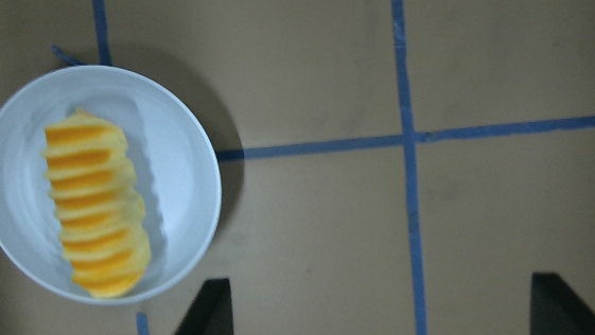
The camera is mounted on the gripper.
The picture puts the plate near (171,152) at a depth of 44.9 cm.
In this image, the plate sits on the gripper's left.
